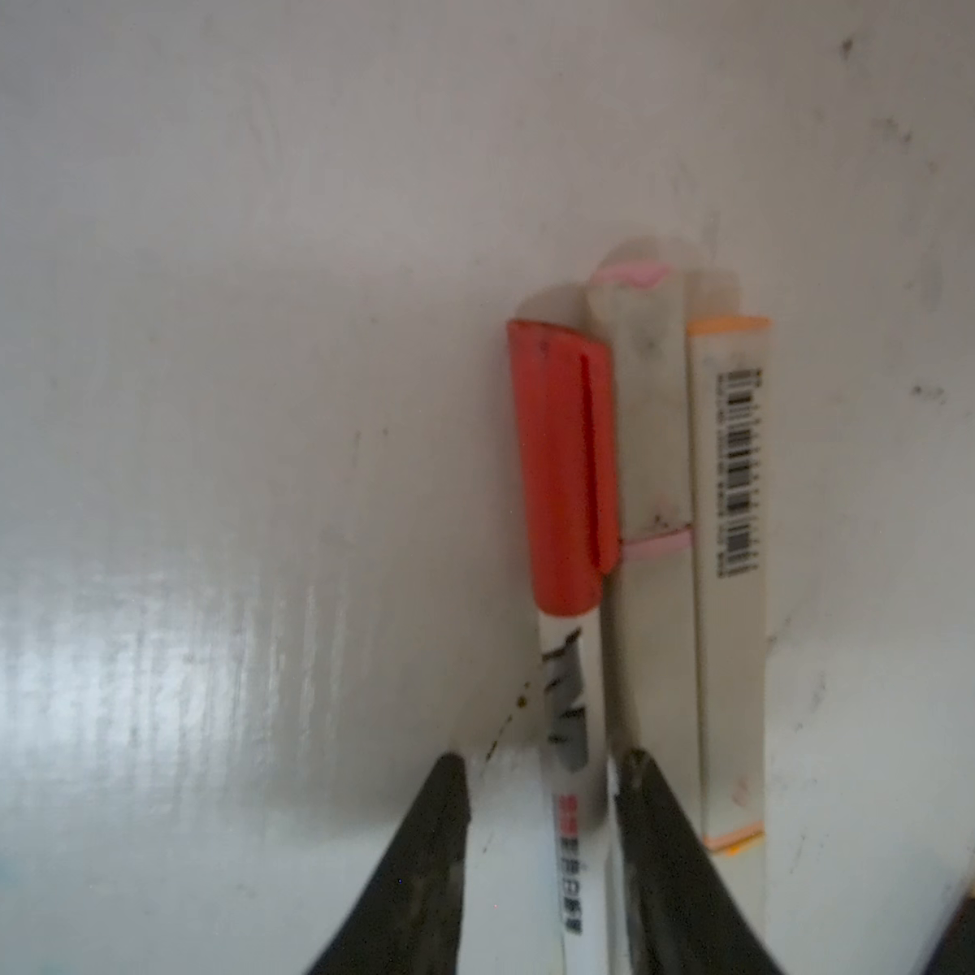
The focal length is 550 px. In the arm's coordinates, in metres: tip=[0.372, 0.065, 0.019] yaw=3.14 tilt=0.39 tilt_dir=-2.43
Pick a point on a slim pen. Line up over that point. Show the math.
Slim pen: pixel (560, 675)
Going straight down, the gripper lands at: (537, 782)
Gap right in the picture ≈ 0.003 m
Gap up in the picture ≈ 0.021 m
Picture right, in the arm's axes = (cos(yaw), sin(yaw)) = (cos(3.14), sin(3.14)) = (-1.000, 0.002)
Picture up, in the arm's axes = (-sin(yaw), cos(yaw)) = (-0.002, -1.000)
Move = gap right · picture right + gap up · picture up = 0.003 · (-1.000, 0.002) + 0.021 · (-0.002, -1.000) = (-0.003, -0.021) m
Target = tip + move = (0.372, 0.065) + (-0.003, -0.021) = (0.369, 0.044) m
Distance to move = √((-0.003)² + (-0.021)²) = 0.021 m
Already lined up (within 0.02 m)? 0.021 ≥ 0.02, so no
